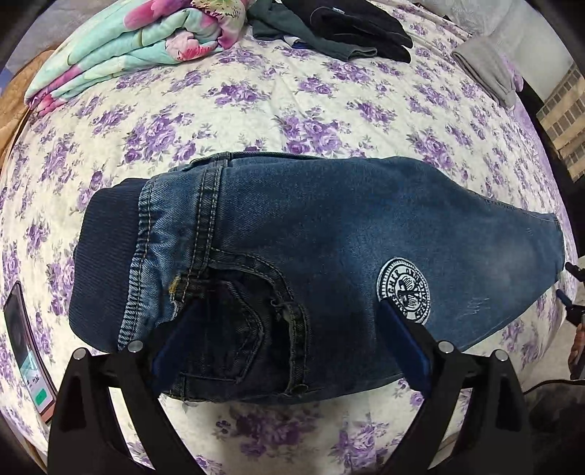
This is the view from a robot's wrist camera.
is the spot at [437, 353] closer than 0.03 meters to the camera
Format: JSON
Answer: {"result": false}
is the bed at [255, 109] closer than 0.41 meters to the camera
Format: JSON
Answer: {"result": true}
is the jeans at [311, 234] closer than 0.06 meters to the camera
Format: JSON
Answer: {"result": false}
